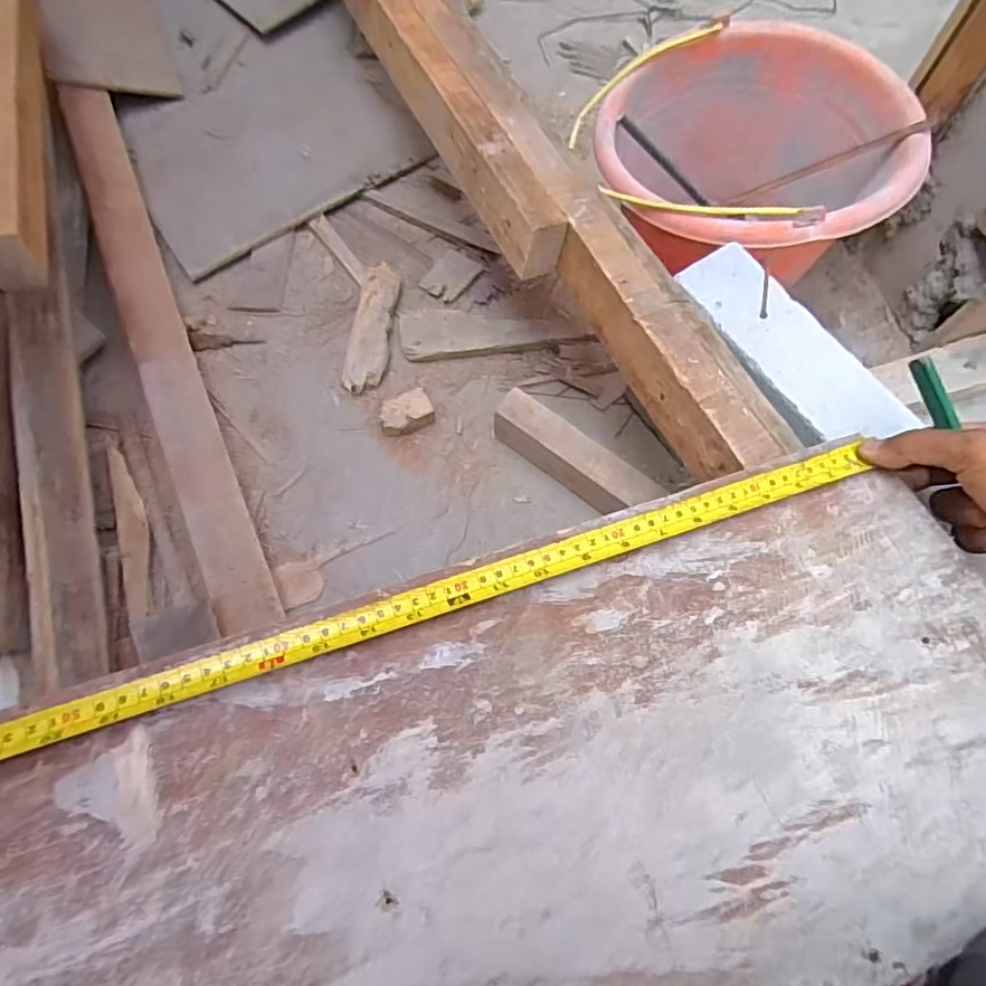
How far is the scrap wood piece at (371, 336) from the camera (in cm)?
73.3
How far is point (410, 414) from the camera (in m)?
0.683
